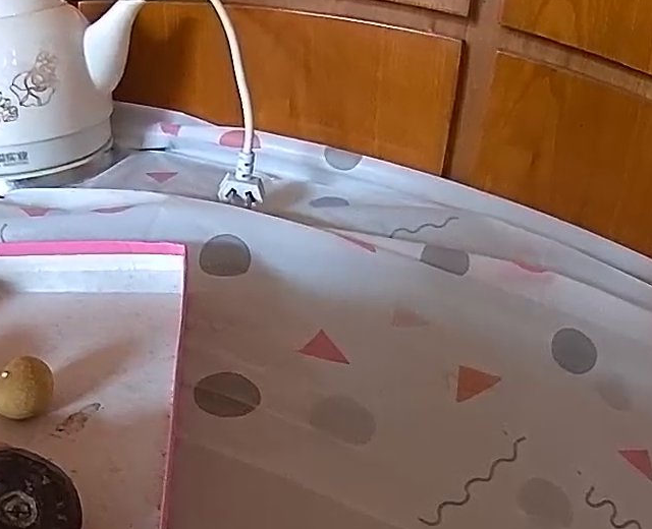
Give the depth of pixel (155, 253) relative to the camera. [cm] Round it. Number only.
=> 33
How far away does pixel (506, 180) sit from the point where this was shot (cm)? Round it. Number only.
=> 50
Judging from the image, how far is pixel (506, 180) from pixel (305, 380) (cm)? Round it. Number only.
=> 29
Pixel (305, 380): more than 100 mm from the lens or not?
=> yes
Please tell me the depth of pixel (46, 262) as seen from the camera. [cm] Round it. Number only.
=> 33
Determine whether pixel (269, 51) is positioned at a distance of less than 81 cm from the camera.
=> yes
